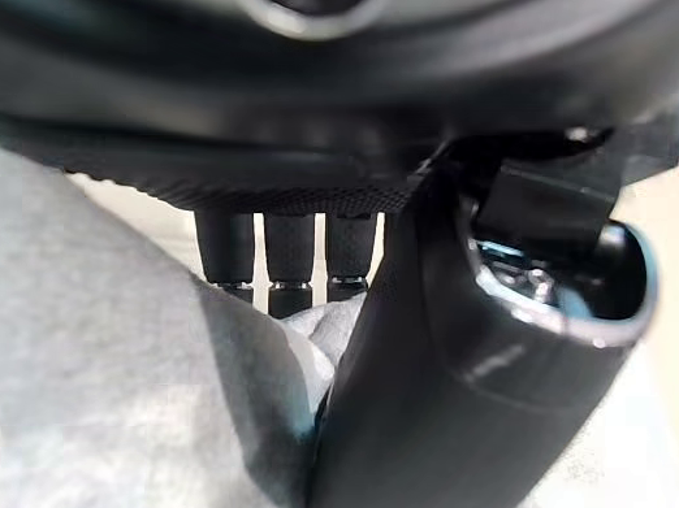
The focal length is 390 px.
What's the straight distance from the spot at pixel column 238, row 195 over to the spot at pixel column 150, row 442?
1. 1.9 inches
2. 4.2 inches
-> 1. 1.9 inches
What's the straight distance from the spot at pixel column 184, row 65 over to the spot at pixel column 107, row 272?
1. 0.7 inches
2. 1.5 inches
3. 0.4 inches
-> 2. 1.5 inches
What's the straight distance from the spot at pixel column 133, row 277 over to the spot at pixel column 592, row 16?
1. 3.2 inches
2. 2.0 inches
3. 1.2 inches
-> 1. 3.2 inches
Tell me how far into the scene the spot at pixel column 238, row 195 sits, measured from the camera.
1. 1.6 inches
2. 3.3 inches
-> 2. 3.3 inches
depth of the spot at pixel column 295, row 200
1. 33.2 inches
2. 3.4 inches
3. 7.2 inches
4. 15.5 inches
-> 2. 3.4 inches
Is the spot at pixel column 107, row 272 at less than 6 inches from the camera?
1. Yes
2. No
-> 1. Yes
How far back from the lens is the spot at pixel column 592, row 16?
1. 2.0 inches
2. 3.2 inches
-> 1. 2.0 inches
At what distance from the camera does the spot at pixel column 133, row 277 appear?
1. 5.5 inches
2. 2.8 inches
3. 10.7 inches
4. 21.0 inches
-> 2. 2.8 inches
